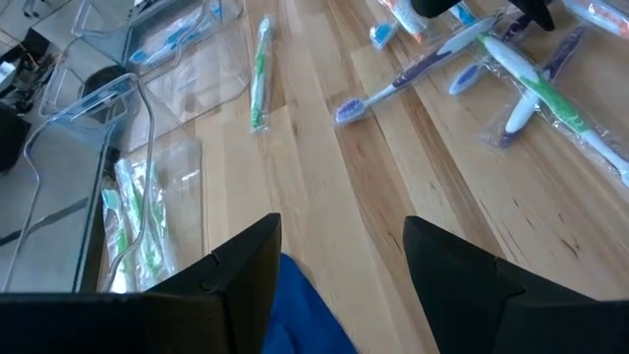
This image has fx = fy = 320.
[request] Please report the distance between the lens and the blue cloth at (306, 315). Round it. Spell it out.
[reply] twenty-five centimetres
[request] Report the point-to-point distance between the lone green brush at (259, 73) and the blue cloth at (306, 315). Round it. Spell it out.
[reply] twenty-nine centimetres
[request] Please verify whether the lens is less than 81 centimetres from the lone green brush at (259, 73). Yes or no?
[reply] yes
